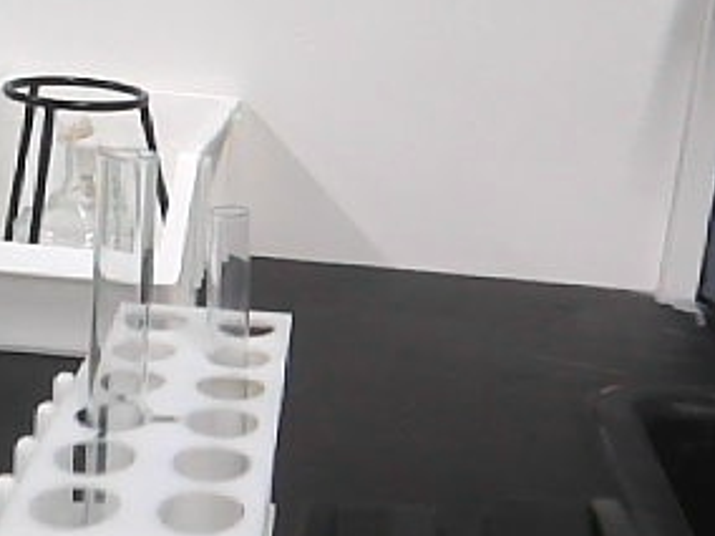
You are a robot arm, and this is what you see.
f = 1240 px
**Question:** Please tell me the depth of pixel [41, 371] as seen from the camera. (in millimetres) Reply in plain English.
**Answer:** It's roughly 673 mm from the lens.

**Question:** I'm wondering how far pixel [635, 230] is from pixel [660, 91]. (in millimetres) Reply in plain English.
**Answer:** About 101 mm.

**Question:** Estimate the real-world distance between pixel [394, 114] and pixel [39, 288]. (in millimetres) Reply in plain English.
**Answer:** Around 298 mm, point to point.

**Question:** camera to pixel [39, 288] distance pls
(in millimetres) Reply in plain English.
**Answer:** Pixel [39, 288] sits about 675 mm away.

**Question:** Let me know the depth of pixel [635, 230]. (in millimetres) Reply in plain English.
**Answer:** It's 890 mm away.

